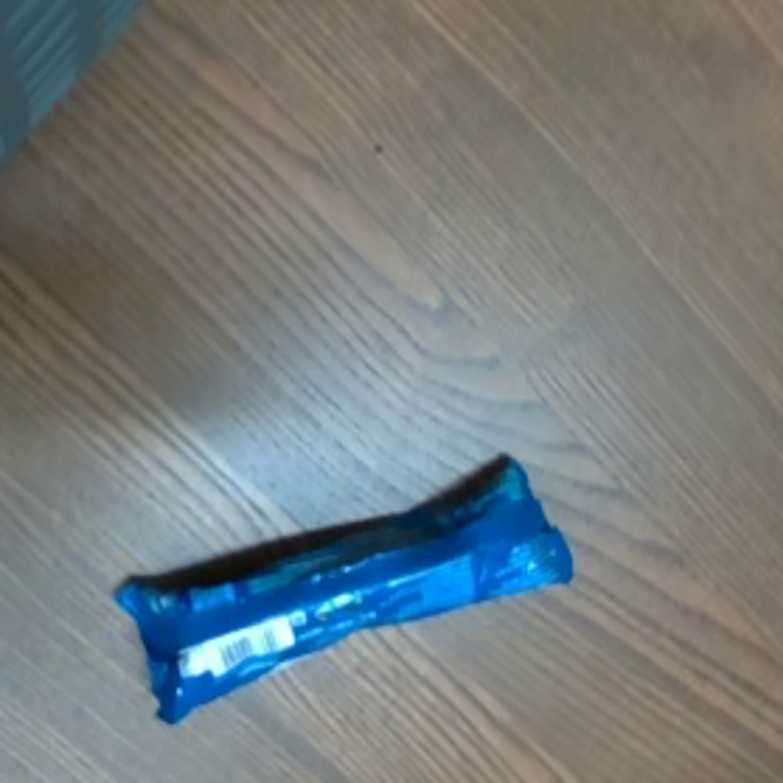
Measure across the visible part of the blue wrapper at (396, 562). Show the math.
Actual size ~ 18.1 cm
Edges: (146, 653), (539, 511)
Apparent size = sqrt((539 - 146)**2 + (653 - 511)**2) = 418 px
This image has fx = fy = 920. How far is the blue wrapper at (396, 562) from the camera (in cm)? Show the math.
Distance = focal length * actual size / apparent size = 920 * 18.1 / 418 = 39.8 cm
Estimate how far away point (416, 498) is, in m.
0.427
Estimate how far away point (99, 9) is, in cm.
27.2
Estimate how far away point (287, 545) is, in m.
0.412
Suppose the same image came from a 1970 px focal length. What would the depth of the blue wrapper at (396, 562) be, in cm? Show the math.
Distance = focal length * actual size / apparent size = 1970 * 18.1 / 418 = 85.3 cm
